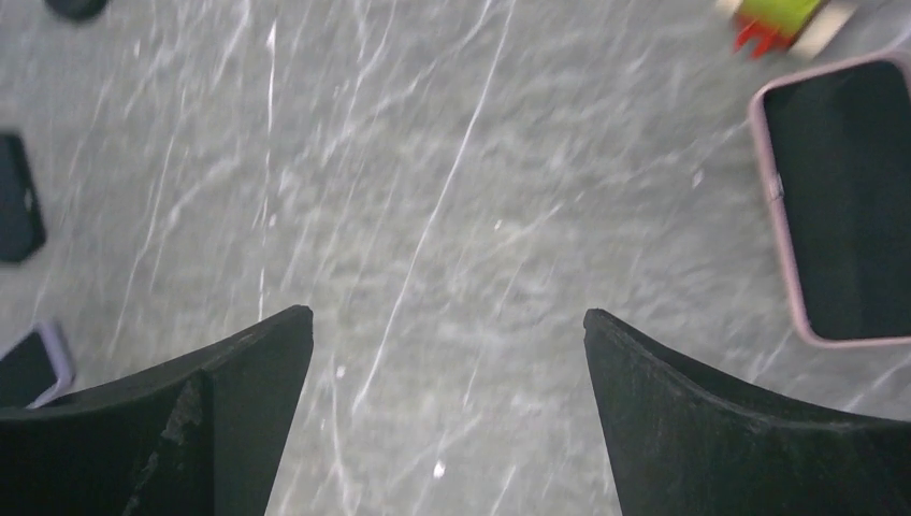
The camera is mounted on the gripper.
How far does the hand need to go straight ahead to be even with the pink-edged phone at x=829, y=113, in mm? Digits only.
141
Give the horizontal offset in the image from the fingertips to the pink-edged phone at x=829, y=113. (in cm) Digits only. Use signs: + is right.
21
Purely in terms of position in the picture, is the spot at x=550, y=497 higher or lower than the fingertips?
lower
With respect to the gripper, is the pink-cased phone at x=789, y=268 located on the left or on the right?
right
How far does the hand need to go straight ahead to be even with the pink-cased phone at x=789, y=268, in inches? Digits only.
3
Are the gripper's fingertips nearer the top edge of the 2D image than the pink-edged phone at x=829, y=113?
no
